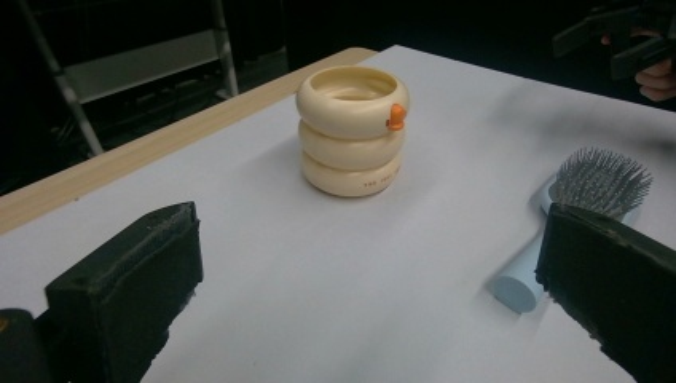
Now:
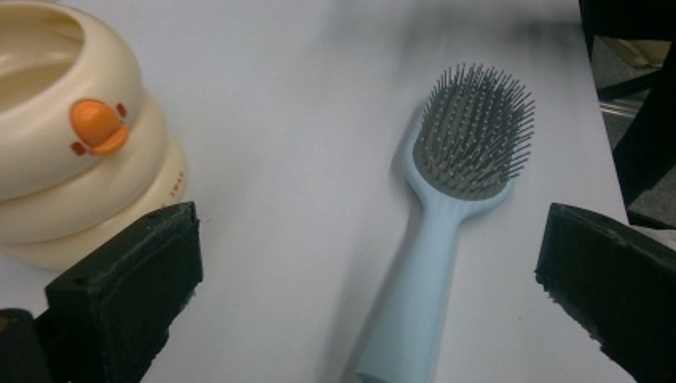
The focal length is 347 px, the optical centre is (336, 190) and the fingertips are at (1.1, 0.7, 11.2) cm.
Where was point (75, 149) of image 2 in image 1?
[386, 122]
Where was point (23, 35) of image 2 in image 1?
[357, 82]
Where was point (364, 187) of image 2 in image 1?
[508, 206]
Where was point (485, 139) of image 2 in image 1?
[604, 190]
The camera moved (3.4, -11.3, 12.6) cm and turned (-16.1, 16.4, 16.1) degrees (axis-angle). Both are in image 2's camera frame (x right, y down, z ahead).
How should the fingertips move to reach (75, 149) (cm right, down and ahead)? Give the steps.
Match in image 1: (386, 122)
Lens distortion: small
Without the rotation = (386, 122) rotated by (16.1, -16.4, -16.1) degrees = (248, 13)
Parallax in x = 248 - 75 = 173 px
Pixels from centre = 248 - 336 = -88 px
Depth = (focal length × move right - pixels from centre × move ahead) / parallax = (347 × 3.4 - (-88) × 12.6) / 173 = (1179.8 - (-1108.8)) / 173 = 2288.6 / 173 = 13.2 cm
Right of the camera = (x - centre x) × depth / focal length = (75 - 336) × 13.2 / 347 = -9.9 cm
Down from the camera = (y - centre y) × depth / focal length = (149 - 190) × 13.2 / 347 = -1.6 cm
From the fingertips = (right, down, depth) - fingertips = (-9.9, -1.6, 13.2) - (1.1, 0.7, 11.2) = (-11.0, -2.3, 2.0) cm
Is that point where the fingertips would close? no
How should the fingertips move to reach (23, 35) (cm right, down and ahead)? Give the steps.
Match in image 1: (357, 82)
Lens distortion: small
Without the rotation = (357, 82) rotated by (16.1, -16.4, -16.1) degrees = (200, -32)
Parallax in x = 200 - 23 = 177 px
Pixels from centre = 200 - 336 = -136 px
Depth = (focal length × move right - pixels from centre × move ahead) / parallax = (347 × 3.4 - (-136) × 12.6) / 177 = (1179.8 - (-1713.6)) / 177 = 2893.4 / 177 = 16.3 cm
Right of the camera = (x - centre x) × depth / focal length = (23 - 336) × 16.3 / 347 = -14.7 cm
Down from the camera = (y - centre y) × depth / focal length = (35 - 190) × 16.3 / 347 = -7.3 cm
From the fingertips = (right, down, depth) - fingertips = (-14.7, -7.3, 16.3) - (1.1, 0.7, 11.2) = (-15.8, -8.0, 5.1) cm
Is that point where the fingertips would close? no
